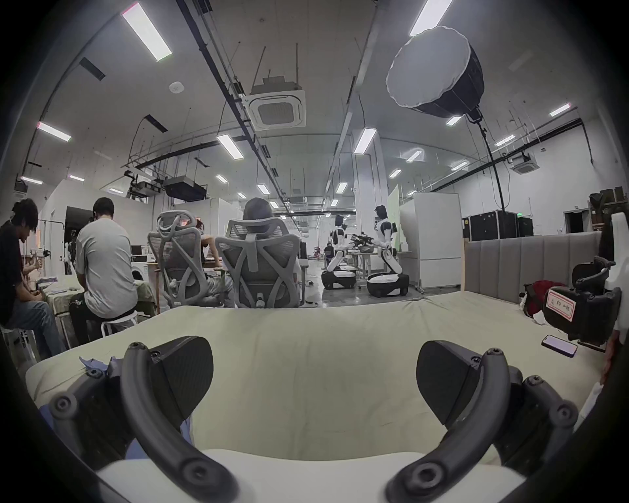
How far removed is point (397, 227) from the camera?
3.451 metres

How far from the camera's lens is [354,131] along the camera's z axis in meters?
5.460

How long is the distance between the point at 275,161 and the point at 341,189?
9.688 feet

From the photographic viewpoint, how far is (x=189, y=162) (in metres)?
5.628

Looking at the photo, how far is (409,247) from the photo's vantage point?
3338 millimetres

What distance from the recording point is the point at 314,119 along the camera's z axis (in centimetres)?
485.7

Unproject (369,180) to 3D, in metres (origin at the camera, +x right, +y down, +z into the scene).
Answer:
(1.845, -2.423, 5.860)

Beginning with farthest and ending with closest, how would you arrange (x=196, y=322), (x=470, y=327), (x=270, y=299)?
(x=270, y=299) → (x=196, y=322) → (x=470, y=327)

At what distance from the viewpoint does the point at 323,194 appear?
26.810ft

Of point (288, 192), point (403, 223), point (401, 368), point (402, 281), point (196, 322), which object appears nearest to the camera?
point (401, 368)

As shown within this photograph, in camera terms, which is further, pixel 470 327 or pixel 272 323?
pixel 272 323

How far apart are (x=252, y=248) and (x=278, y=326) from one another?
42.9 centimetres

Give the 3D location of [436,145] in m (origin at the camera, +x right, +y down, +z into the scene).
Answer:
(4.933, -4.324, 5.712)

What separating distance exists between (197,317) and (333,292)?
289.1 cm

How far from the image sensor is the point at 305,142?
19.867ft

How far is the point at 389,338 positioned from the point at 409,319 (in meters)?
0.218

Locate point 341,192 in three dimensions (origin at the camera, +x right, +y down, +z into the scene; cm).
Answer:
(109.3, -246.9, 745.9)

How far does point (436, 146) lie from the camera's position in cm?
574.3

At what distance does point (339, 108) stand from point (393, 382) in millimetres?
5992

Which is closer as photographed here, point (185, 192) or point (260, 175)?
point (185, 192)

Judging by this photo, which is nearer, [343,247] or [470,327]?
[470,327]

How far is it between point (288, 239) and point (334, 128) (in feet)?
19.551

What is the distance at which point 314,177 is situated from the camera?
25.998ft
